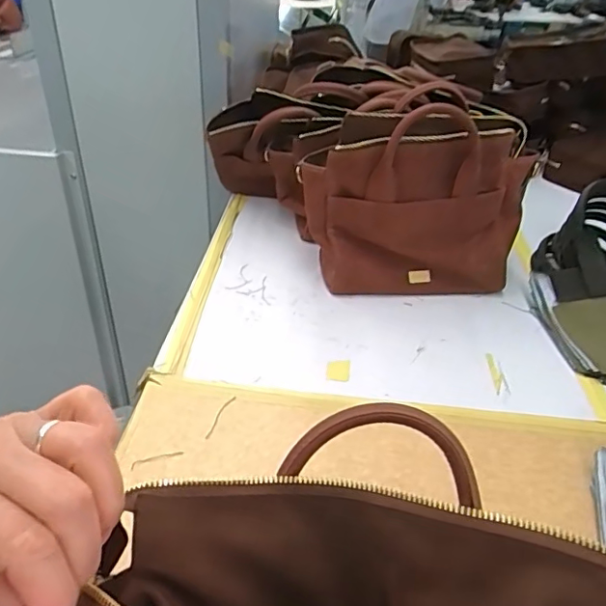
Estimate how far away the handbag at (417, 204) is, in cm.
70.3
